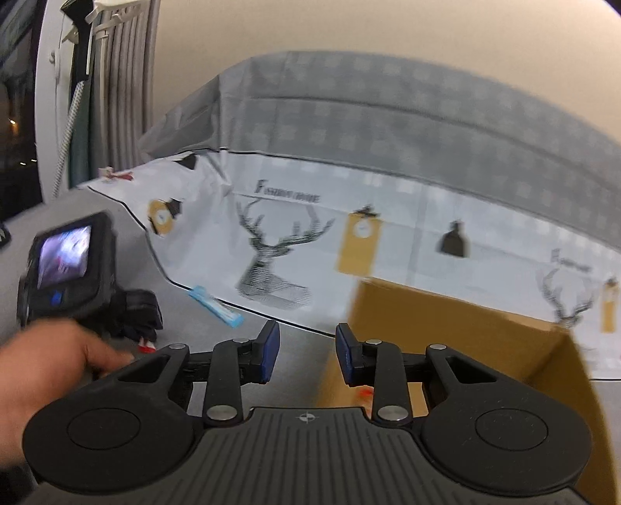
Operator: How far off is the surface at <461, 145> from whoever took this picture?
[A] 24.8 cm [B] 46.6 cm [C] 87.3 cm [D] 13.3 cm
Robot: B
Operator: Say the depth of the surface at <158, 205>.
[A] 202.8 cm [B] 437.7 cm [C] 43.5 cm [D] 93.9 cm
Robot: C
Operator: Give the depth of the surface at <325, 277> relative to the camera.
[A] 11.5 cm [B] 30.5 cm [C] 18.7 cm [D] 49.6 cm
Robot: D
